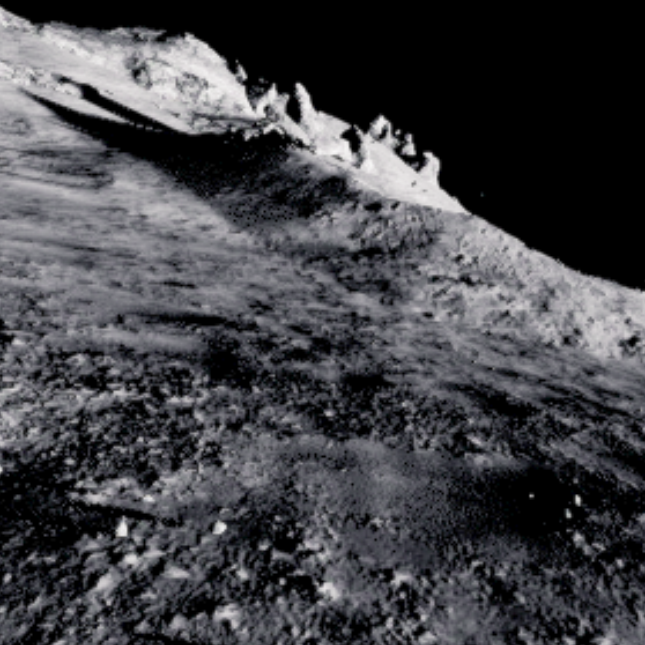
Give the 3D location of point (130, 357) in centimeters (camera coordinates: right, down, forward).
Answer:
(-121, 23, 463)

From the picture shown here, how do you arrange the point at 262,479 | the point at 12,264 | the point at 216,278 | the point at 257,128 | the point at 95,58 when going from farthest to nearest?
1. the point at 95,58
2. the point at 257,128
3. the point at 216,278
4. the point at 12,264
5. the point at 262,479

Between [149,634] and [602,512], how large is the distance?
233 centimetres

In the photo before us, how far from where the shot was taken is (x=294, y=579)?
6.88 ft

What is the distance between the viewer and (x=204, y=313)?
724 centimetres

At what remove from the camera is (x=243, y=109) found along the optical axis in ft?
169

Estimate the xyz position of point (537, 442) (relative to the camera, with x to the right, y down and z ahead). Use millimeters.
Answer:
(1318, 747, 4542)

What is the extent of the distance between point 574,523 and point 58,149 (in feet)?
84.4

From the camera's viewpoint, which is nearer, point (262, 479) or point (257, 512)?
point (257, 512)

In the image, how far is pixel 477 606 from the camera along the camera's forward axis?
2130mm

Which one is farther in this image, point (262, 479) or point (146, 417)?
point (146, 417)

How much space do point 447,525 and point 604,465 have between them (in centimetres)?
187

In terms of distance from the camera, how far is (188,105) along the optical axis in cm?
4748

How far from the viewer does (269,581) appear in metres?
2.05

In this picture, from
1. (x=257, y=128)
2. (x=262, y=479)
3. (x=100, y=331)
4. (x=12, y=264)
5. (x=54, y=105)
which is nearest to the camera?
(x=262, y=479)

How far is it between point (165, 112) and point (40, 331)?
136ft

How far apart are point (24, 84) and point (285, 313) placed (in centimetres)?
3130

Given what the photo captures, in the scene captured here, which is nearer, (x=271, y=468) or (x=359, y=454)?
(x=271, y=468)

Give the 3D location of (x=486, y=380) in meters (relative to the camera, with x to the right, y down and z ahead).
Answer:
(1.61, 0.58, 7.28)

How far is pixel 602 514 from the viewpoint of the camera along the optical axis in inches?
129

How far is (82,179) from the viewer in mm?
20474

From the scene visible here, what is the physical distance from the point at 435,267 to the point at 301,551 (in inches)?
685

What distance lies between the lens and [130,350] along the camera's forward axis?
4.82 metres
